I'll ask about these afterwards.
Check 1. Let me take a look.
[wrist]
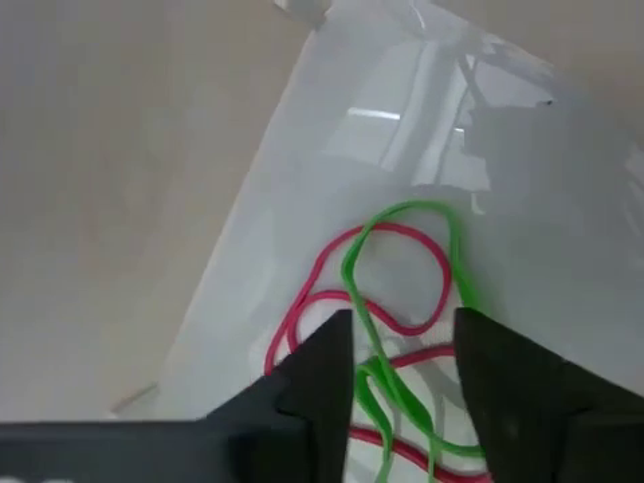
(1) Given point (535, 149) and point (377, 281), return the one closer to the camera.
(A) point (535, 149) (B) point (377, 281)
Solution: (A)
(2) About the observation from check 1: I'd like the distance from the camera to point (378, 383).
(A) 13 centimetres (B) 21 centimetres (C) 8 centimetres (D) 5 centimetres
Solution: (A)
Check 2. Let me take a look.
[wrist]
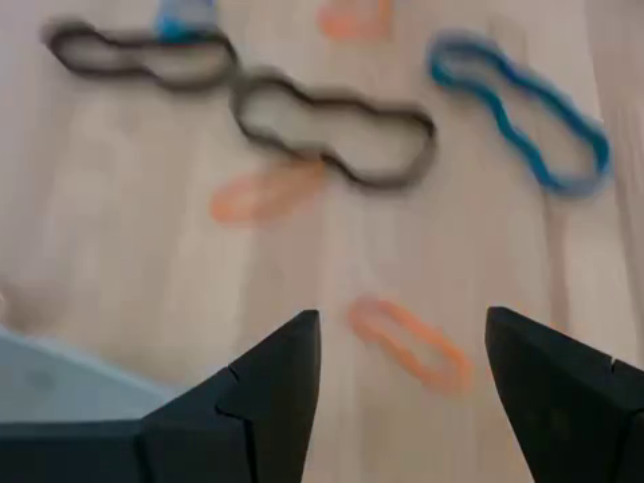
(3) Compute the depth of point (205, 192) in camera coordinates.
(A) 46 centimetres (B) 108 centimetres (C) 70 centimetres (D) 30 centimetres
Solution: (D)
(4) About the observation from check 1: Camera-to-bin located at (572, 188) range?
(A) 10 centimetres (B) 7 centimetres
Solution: (A)
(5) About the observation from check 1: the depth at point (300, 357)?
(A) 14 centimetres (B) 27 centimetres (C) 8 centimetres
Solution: (C)
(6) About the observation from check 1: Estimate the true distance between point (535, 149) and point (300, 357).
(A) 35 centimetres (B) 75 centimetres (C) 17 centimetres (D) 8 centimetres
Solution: (D)
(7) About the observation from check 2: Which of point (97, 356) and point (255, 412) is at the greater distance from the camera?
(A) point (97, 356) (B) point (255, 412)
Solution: (A)
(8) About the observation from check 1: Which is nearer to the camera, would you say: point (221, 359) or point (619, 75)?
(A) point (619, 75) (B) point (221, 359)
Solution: (A)
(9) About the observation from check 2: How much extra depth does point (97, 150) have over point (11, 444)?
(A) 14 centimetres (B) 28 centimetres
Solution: (B)
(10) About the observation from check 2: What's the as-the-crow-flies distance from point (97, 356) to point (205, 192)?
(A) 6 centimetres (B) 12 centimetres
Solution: (B)
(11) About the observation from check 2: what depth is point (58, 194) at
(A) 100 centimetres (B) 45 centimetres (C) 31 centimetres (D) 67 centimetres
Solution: (C)
